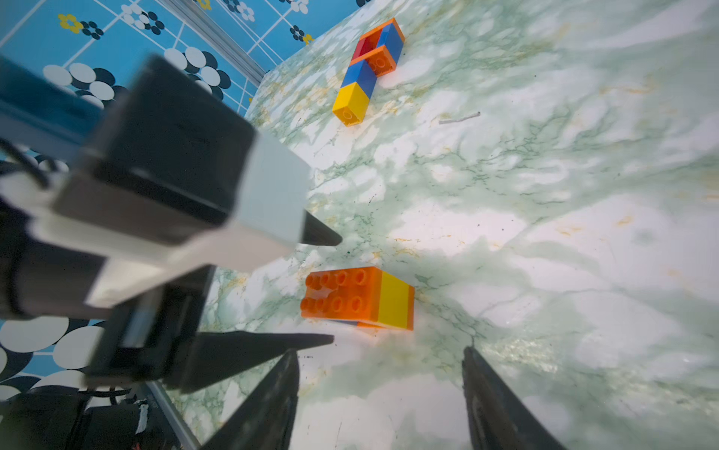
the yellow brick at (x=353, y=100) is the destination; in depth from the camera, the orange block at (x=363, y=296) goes farther
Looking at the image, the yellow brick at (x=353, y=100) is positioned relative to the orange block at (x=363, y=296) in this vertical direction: up.
